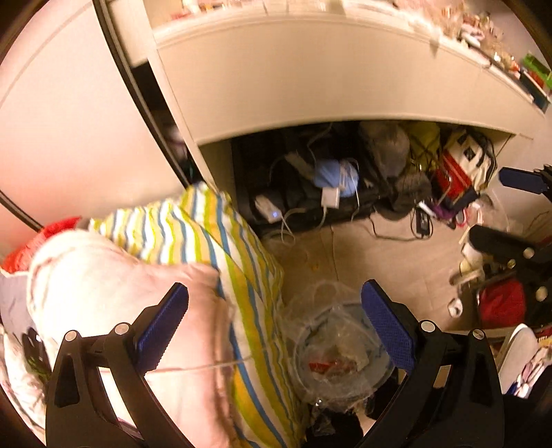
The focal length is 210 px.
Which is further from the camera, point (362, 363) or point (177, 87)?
point (362, 363)

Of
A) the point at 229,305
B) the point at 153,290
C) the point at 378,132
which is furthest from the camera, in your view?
the point at 378,132

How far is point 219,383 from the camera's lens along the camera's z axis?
0.612ft

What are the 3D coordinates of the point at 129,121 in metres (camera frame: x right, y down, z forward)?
(-0.255, -0.180, 0.276)

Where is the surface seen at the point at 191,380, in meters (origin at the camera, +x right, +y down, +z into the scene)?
(-0.086, 0.164, 0.166)

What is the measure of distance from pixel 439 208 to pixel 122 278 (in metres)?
1.150

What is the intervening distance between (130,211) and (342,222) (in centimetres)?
75.1

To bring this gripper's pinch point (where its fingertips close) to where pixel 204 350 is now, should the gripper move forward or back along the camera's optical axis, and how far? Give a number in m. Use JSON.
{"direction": "forward", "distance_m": 0.063}

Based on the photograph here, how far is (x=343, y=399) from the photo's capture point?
0.328 meters

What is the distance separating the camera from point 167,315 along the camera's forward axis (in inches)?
3.27

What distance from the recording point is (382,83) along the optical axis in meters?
0.241

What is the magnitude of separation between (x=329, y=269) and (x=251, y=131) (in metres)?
0.635

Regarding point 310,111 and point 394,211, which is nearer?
point 310,111

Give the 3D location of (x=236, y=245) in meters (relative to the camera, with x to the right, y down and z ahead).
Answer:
(-0.072, 0.041, 0.394)

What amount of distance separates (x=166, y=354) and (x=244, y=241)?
0.279 m

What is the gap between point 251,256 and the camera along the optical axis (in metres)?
0.414

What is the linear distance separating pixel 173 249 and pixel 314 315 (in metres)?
0.322

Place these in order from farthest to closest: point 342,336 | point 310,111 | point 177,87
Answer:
point 342,336
point 310,111
point 177,87

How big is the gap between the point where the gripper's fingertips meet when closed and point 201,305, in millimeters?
165

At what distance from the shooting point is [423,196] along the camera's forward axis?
697mm

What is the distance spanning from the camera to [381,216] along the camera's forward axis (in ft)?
2.880

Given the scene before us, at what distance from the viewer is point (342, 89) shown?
0.825 feet

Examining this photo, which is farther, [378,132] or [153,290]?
[378,132]

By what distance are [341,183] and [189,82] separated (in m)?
0.555

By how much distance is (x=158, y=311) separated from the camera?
79 mm

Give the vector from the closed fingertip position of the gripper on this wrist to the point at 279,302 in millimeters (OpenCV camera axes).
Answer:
(13, 152, 353)

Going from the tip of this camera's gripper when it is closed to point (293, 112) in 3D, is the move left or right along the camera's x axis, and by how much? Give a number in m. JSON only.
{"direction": "right", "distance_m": 0.028}
